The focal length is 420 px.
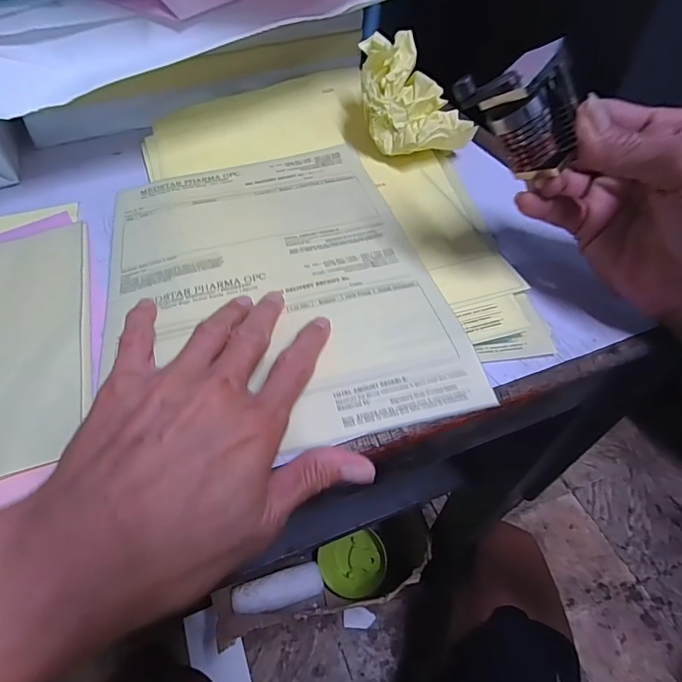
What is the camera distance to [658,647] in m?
0.819

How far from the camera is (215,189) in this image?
0.354 m

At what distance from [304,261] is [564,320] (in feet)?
0.553

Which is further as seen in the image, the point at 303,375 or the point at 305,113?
the point at 305,113

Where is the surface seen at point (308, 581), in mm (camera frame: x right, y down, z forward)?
(-66, 478, 816)

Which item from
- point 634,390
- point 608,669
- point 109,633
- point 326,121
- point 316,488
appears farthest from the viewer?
point 634,390

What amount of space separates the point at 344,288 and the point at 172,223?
0.153m

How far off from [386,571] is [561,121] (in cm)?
86.2

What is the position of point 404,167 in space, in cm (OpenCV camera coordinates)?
(5.3, -14.8, 37.3)

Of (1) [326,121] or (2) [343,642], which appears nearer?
(1) [326,121]

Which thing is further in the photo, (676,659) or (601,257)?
(676,659)

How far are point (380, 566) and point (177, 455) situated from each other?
83.2cm

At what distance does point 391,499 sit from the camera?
500mm

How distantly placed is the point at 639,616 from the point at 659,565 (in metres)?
0.130

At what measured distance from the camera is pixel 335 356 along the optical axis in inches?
9.41

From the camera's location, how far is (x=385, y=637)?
0.808 metres

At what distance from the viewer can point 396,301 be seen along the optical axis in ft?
0.876

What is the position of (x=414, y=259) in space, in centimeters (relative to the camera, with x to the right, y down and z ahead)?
(4.9, -5.5, 29.4)

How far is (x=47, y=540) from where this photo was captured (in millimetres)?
129

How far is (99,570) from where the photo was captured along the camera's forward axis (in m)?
0.129

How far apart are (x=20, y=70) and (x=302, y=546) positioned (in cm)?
50.7

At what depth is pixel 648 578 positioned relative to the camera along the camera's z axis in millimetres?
898

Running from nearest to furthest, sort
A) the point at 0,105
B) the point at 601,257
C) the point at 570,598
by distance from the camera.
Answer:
the point at 601,257 < the point at 0,105 < the point at 570,598
